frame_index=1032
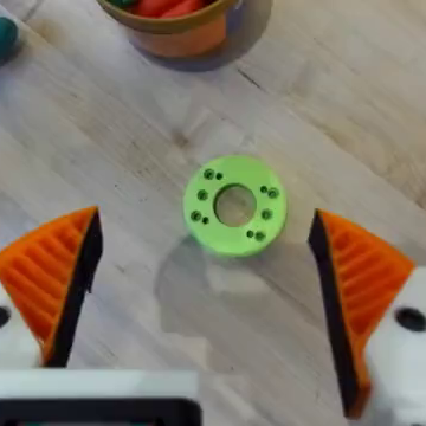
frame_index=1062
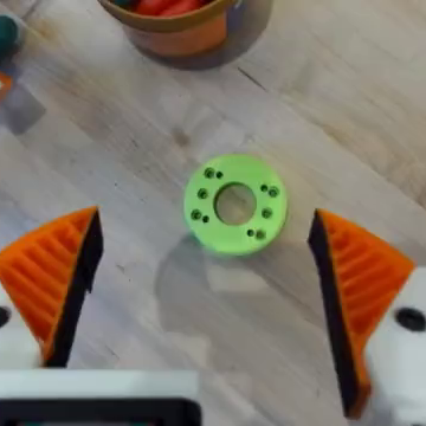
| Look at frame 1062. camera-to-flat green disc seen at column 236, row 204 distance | 38.8 cm |
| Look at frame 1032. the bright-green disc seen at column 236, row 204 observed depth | 38.9 cm |
